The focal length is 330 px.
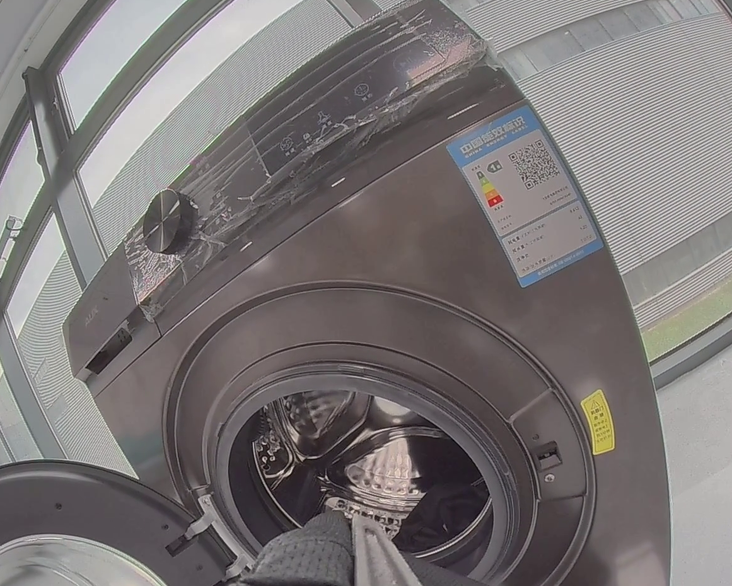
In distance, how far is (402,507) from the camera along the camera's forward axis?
0.561 metres

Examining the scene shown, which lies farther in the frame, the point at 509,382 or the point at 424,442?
the point at 424,442

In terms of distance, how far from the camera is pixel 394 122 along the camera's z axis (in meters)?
0.222

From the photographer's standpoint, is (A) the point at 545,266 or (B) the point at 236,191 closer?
(A) the point at 545,266

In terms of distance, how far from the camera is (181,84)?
1.156m

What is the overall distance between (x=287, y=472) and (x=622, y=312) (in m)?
0.631

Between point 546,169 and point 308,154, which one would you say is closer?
point 546,169

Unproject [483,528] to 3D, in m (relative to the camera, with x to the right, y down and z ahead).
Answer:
(0.139, 0.258, 0.299)

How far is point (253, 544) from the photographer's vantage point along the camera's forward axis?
1.028 feet

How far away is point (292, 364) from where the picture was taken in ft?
0.910

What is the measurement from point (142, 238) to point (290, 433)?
19.65 inches

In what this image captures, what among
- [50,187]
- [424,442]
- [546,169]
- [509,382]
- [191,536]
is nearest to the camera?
[546,169]

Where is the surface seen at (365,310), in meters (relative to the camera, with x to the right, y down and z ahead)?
(0.000, 0.013, 0.254)

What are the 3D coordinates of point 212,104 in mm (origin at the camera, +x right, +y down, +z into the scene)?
(-580, -760, 1137)

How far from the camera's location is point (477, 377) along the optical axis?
0.240 m

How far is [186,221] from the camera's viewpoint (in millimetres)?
264

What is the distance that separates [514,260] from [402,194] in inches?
3.51

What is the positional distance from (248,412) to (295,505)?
316 mm

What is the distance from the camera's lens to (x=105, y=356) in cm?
32.6

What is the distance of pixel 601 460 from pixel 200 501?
0.439 m

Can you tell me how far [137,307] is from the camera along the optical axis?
0.956ft

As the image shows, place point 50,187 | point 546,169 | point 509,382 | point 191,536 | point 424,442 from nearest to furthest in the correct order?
point 546,169 < point 509,382 < point 191,536 < point 424,442 < point 50,187

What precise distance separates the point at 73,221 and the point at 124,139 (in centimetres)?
46.9
